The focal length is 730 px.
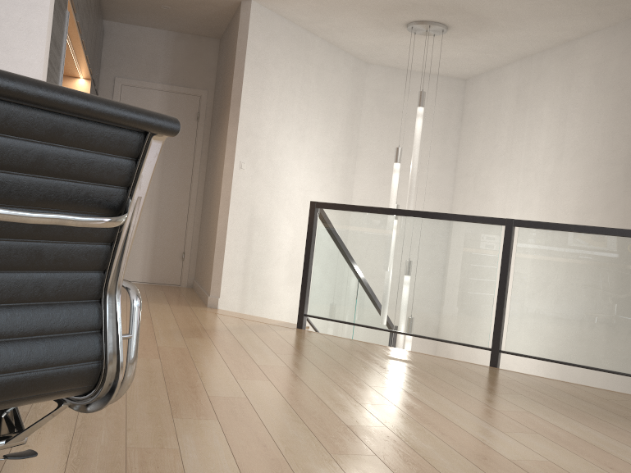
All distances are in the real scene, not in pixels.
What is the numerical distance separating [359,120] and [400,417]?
5379mm

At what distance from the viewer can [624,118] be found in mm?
5736

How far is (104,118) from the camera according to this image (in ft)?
3.95

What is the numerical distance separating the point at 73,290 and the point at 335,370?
2.95 m

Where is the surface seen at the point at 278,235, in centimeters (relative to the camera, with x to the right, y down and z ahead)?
(-36, -1, 702)

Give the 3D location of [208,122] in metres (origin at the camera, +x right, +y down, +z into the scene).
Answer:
(-1.15, -1.23, 7.81)

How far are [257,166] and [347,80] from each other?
73.9 inches

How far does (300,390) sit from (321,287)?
2.07 m

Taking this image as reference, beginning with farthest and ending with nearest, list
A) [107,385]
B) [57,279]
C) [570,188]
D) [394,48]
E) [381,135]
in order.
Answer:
1. [381,135]
2. [394,48]
3. [570,188]
4. [107,385]
5. [57,279]

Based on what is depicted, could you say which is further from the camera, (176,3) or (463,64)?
(463,64)

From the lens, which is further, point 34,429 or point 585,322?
point 585,322

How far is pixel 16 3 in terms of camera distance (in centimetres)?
305

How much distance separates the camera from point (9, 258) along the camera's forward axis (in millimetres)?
1210

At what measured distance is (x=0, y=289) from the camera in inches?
47.8

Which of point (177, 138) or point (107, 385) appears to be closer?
point (107, 385)

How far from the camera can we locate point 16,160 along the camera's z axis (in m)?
1.15

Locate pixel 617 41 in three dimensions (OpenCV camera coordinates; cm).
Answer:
(243, -157, 591)

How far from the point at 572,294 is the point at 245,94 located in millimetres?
3224

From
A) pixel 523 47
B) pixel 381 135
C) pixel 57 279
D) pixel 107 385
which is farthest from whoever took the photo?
pixel 381 135

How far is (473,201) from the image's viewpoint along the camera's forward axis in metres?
8.04

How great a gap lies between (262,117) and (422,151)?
254 cm

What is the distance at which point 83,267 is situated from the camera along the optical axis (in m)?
1.36

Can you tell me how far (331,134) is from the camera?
7712 millimetres
